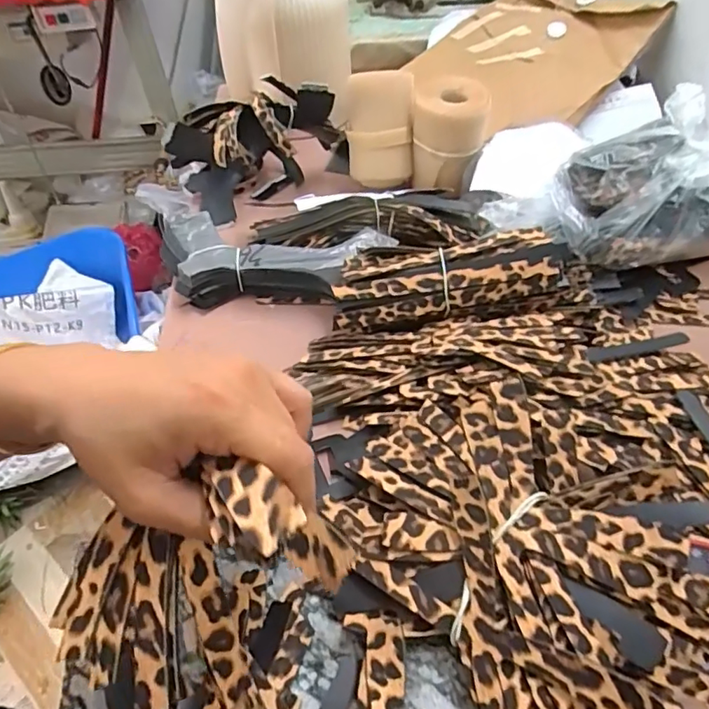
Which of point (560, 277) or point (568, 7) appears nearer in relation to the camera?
point (560, 277)

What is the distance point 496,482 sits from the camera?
313 millimetres

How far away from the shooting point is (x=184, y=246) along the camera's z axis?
49.7 cm

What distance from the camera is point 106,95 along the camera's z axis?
5.457ft

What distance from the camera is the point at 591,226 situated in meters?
0.467

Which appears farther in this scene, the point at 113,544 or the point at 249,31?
the point at 249,31

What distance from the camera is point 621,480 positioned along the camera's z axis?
0.988 feet

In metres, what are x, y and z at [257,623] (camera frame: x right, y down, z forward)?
(-0.055, 0.151, 0.303)

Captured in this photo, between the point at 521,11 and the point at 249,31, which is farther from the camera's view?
the point at 521,11

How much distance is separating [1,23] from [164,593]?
4.880ft

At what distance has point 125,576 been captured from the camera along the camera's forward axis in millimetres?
220

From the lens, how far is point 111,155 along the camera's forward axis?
160.0cm

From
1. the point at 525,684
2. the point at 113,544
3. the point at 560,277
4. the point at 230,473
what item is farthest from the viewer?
the point at 560,277

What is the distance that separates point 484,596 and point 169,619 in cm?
15.8

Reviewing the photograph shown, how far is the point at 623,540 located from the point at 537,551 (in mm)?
45

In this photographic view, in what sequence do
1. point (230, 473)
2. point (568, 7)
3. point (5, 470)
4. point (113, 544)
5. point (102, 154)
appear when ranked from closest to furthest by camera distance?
point (230, 473)
point (113, 544)
point (568, 7)
point (5, 470)
point (102, 154)

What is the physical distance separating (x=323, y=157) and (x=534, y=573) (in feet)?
1.733

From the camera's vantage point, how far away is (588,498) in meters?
0.302

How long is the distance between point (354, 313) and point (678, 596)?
27.1 cm

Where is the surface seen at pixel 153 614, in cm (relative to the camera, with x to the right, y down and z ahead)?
(-7.9, 10.2, 21.2)

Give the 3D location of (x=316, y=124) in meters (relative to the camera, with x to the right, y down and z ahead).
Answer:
(-0.041, -0.245, 0.573)

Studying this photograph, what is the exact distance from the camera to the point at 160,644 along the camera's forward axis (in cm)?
20.9

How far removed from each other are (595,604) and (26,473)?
3.324ft
